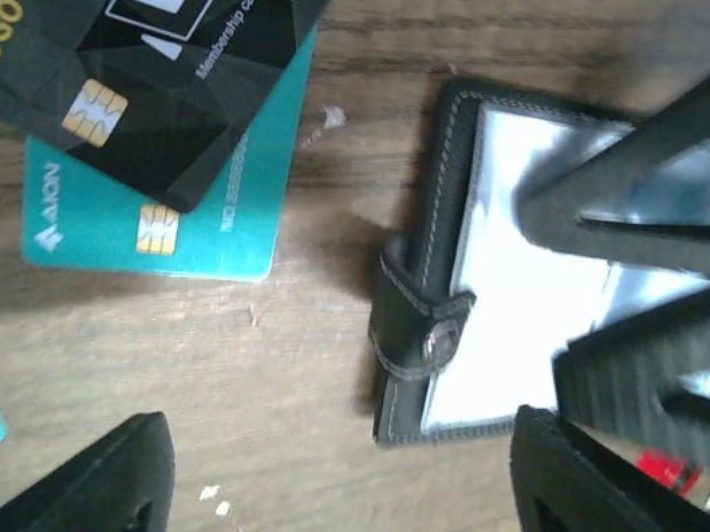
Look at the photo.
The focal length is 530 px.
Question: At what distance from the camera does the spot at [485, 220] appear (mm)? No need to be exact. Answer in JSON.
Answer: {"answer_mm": 144}

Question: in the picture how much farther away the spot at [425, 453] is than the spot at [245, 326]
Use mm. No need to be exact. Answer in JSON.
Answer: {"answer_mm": 45}

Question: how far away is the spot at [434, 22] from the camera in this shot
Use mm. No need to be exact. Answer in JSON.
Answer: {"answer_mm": 123}

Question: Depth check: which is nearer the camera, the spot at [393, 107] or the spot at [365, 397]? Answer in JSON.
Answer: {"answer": "spot at [393, 107]"}

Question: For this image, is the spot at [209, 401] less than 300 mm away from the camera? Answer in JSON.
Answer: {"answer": true}

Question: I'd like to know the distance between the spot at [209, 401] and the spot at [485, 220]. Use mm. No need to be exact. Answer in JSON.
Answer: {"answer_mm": 89}

